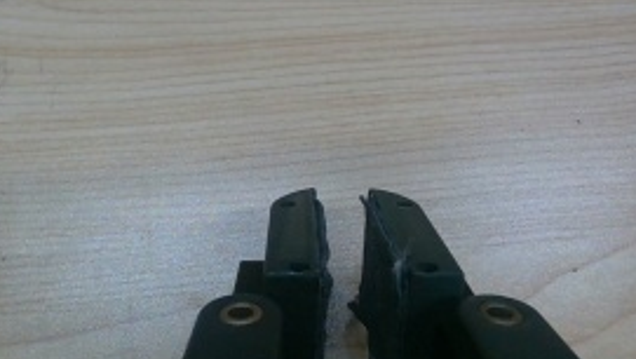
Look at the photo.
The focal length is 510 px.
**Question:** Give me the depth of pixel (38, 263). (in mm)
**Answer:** 111

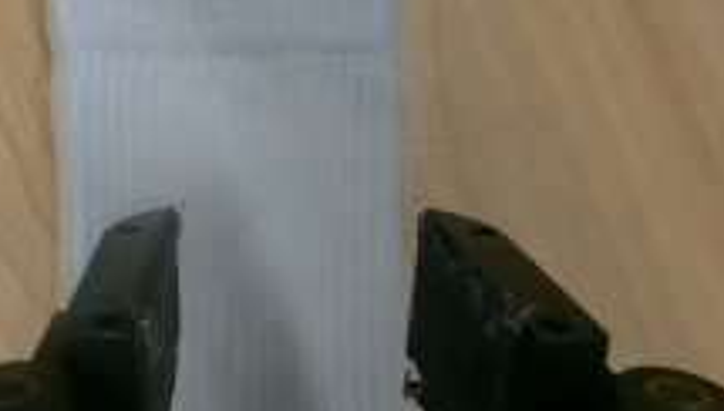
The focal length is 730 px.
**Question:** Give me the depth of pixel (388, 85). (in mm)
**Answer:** 161

